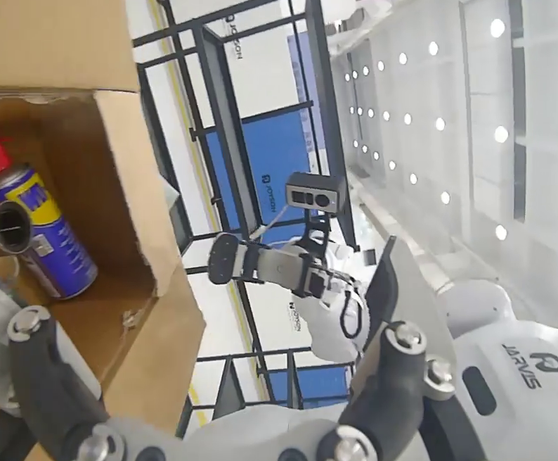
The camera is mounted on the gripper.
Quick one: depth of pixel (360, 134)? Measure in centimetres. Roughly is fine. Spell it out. six hundred seventy-two centimetres
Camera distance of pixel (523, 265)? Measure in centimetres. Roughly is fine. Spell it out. five hundred fourteen centimetres
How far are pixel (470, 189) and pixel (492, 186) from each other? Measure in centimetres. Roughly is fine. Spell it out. thirty-eight centimetres
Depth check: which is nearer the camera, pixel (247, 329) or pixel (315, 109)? pixel (315, 109)
